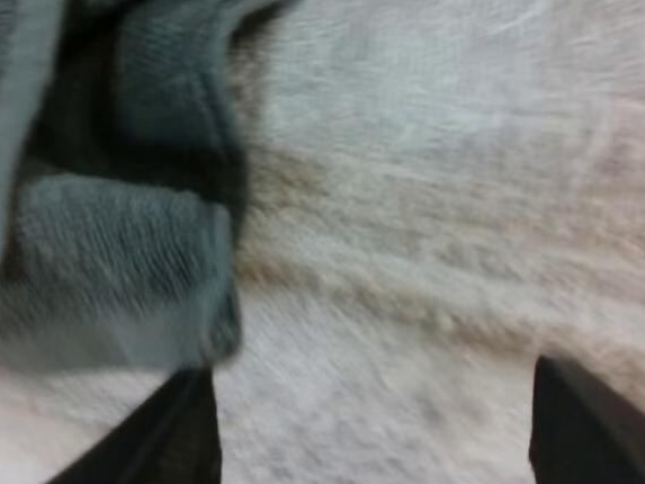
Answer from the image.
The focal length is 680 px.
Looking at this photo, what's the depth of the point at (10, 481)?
8.6in

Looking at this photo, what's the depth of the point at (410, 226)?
6.6in

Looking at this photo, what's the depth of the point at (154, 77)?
6.2in

